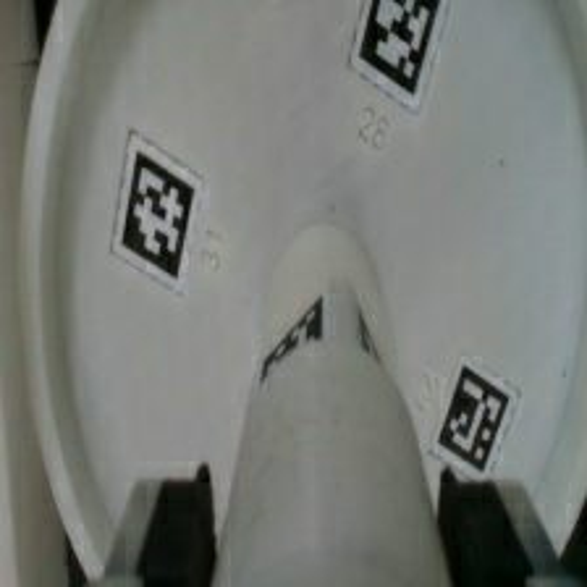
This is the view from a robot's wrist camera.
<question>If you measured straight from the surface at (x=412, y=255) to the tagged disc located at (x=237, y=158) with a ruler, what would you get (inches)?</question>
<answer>Around 2.5 in.</answer>
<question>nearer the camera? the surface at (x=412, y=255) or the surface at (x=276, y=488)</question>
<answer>The surface at (x=276, y=488).</answer>
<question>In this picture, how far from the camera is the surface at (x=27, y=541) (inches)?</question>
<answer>Around 5.8 in.</answer>
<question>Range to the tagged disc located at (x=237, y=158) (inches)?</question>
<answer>Around 5.5 in.</answer>
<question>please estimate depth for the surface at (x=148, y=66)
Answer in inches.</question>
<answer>Around 5.2 in.</answer>
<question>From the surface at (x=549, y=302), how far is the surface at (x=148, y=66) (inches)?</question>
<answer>Around 5.7 in.</answer>
